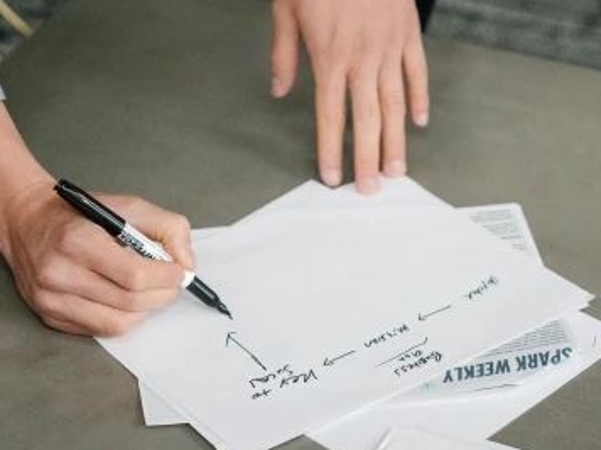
**Question:** At what distance from the camera does the black marker pen at pixel (132, 238) appear?
**Answer:** 1.24 m.

**Question:** If I'm looking through this camera, how far away is the white paper at pixel (333, 316)?
**Answer:** 1.27 m.

**Question:** For this image, determine the depth of the point at (34, 255).
**Answer:** 1.25 m.

**Question:** Let me know whether the point at (9, 240) is farther from the camera than 2 m.
**Answer:** No.

**Question:** Let me know the depth of the point at (297, 128).
**Answer:** 1.46 m.

**Question:** I'm wondering how far the white paper at pixel (333, 316) is from the black marker pen at pixel (132, 238).
**Answer:** 0.13 m.

